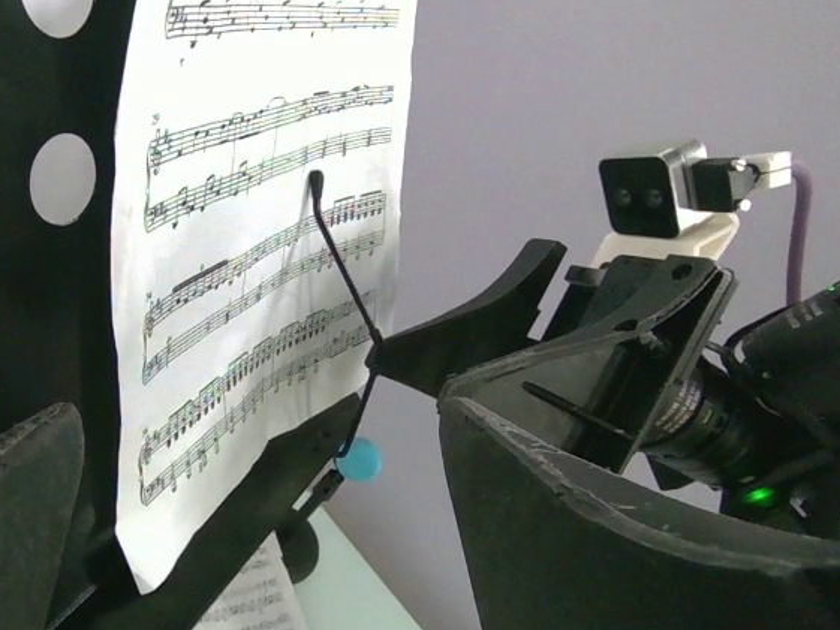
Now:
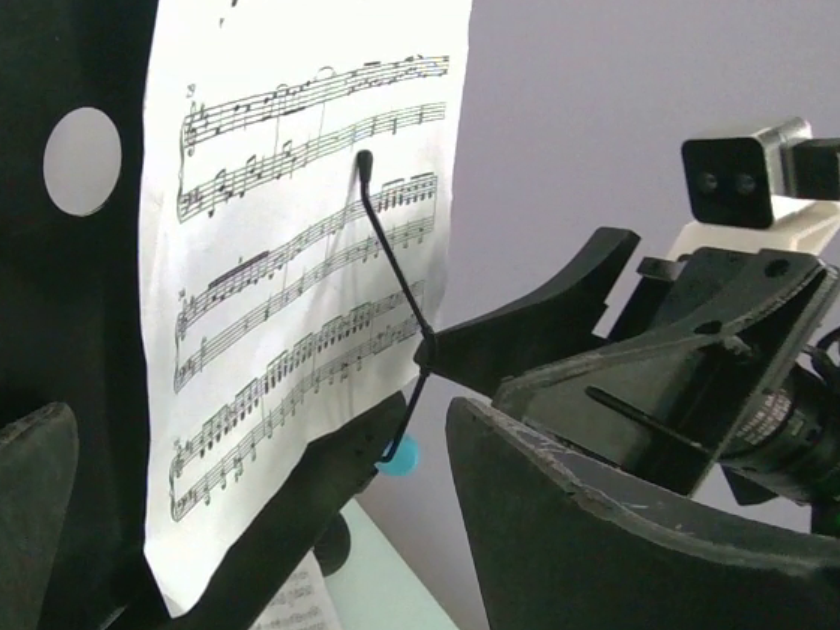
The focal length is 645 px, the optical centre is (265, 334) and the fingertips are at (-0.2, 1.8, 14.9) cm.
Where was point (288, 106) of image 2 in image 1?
[243, 132]
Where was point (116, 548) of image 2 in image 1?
[89, 530]
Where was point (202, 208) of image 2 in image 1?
[167, 220]
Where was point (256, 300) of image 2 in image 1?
[217, 304]
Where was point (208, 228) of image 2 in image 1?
[172, 238]
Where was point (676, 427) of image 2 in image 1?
[602, 416]
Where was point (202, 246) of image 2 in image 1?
[167, 254]
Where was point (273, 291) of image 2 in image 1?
[233, 296]
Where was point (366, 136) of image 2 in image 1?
[317, 158]
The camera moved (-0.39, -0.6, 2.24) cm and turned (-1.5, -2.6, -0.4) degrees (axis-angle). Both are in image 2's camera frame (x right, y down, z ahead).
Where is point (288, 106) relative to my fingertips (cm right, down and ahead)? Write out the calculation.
Match in image 1: (243, 132)
Lens distortion: small
Without the rotation = (243, 132) rotated by (1.5, 2.6, 0.4) degrees = (274, 113)
Disparity in x = 274 - 288 = -14 px
Pixels from centre = 274 - 265 = 9 px
Depth = (focal length × move right - pixels from centre × move ahead) / disparity = (645 × (-0.39) - 9 × 2.24) / (-14) = (-251.55 - 20.16) / (-14) = -271.71 / (-14) = 19.4 cm
Right of the camera = (x - centre x) × depth / focal length = (288 - 265) × 19.4 / 645 = 0.7 cm
Down from the camera = (y - centre y) × depth / focal length = (106 - 334) × 19.4 / 645 = -6.9 cm
Offset = (right, down, depth) - fingertips = (0.7, -6.9, 19.4) - (-0.2, 1.8, 14.9) = (0.9, -8.7, 4.5) cm
Between the fingers? no
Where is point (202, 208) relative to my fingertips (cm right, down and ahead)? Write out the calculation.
Match in image 1: (167, 220)
Lens distortion: small
Without the rotation = (167, 220) rotated by (1.5, 2.6, 0.4) degrees = (197, 203)
Disparity in x = 197 - 202 = -5 px, too small to triangulate
Estimated depth ≈ 16.3 cm
Right of the camera = (x - centre x) × depth / focal length = (202 - 265) × 16.3 / 645 = -1.6 cm
Down from the camera = (y - centre y) × depth / focal length = (208 - 334) × 16.3 / 645 = -3.2 cm
Offset = (right, down, depth) - fingertips = (-1.6, -3.2, 16.3) - (-0.2, 1.8, 14.9) = (-1.4, -5.0, 1.4) cm
Between the fingers? no
